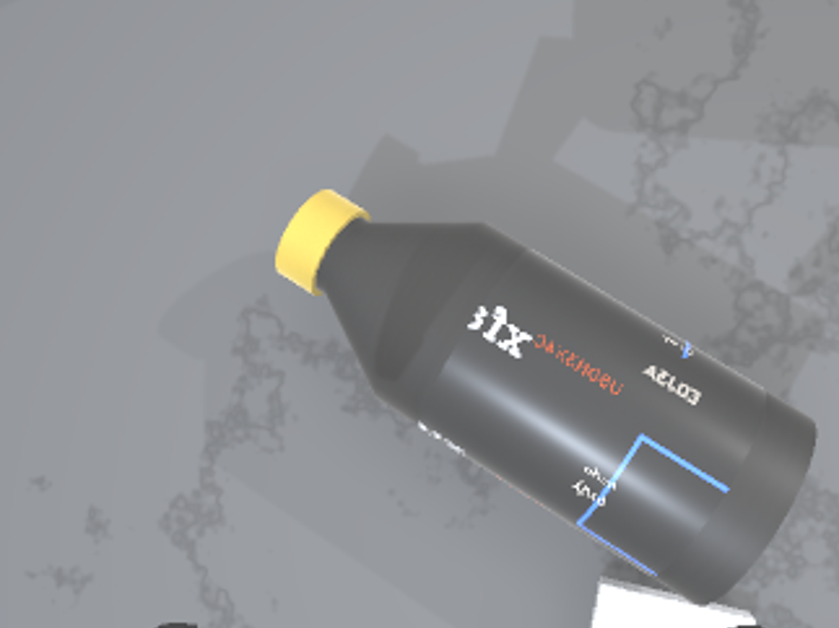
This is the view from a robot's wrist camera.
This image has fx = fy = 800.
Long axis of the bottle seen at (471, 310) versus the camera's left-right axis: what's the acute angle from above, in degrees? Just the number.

32

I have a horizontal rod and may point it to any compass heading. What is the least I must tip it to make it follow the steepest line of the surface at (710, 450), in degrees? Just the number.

14

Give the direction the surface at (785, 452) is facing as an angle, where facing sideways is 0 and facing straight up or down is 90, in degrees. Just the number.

56

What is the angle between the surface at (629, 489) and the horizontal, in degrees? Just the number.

22

